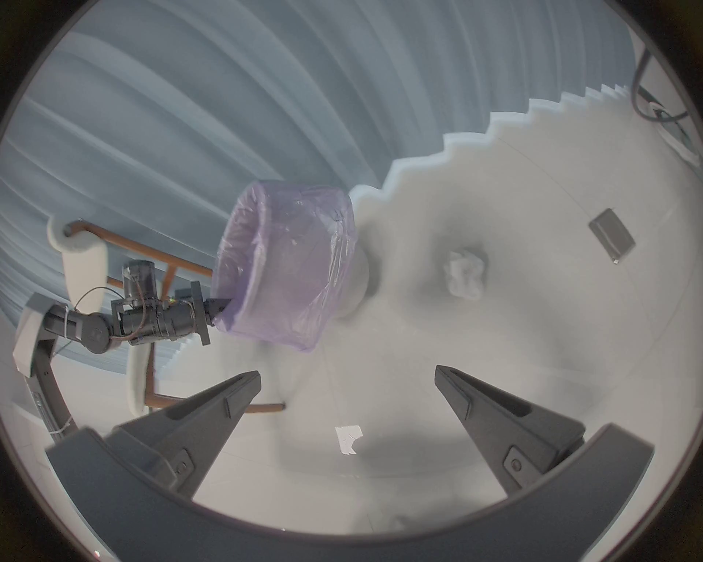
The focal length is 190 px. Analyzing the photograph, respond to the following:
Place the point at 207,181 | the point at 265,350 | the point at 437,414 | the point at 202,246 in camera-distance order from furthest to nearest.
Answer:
the point at 265,350 > the point at 202,246 > the point at 207,181 > the point at 437,414

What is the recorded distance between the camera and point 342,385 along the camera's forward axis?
1.528 feet

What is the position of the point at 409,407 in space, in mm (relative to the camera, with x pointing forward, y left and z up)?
(357, -128, -274)

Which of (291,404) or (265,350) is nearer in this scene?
(291,404)

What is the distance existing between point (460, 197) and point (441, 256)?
7.14 inches

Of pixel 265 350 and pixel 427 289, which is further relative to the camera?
pixel 265 350

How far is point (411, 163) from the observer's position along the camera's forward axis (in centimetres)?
55.7

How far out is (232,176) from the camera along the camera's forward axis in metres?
0.454

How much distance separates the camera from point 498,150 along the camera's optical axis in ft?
1.318

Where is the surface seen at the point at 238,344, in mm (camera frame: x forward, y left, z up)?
(794, 531, -296)

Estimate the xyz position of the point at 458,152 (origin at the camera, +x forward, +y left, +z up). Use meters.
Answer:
(0.476, -0.341, 0.409)

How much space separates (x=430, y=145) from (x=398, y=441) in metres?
0.805

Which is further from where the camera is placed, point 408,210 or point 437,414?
point 408,210

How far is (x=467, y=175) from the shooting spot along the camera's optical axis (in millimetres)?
443

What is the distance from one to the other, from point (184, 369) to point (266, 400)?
105.2cm

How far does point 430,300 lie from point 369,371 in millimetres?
226

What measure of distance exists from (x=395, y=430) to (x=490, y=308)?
33.9cm

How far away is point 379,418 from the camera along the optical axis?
1.255ft

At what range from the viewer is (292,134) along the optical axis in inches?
16.08

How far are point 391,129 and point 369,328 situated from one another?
0.574 metres

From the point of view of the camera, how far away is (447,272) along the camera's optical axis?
33.4 cm

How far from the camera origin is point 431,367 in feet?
1.189

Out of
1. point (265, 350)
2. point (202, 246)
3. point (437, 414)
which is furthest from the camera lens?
point (265, 350)
